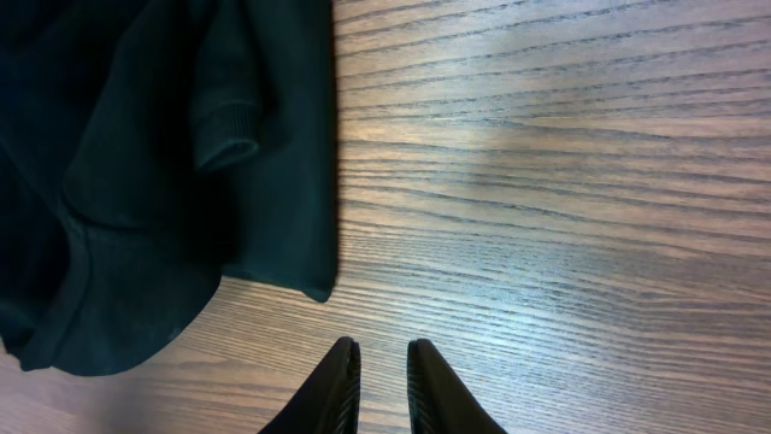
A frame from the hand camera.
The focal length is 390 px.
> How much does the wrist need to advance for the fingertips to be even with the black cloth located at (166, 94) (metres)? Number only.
0.116
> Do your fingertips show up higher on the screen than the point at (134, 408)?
yes
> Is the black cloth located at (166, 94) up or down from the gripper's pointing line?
up
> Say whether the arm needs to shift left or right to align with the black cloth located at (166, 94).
left
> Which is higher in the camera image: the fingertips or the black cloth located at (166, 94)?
the black cloth located at (166, 94)
